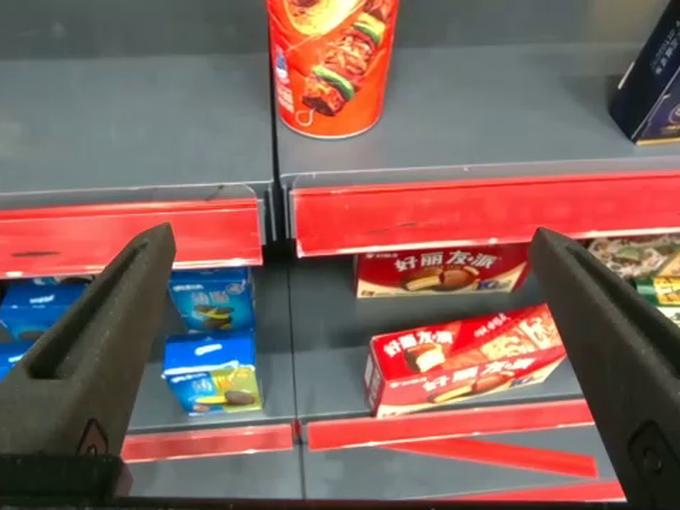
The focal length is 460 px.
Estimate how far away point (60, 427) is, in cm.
6.8
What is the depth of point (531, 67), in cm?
35.2
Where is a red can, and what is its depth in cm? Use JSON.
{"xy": [327, 64], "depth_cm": 25.8}
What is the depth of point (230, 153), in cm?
28.7
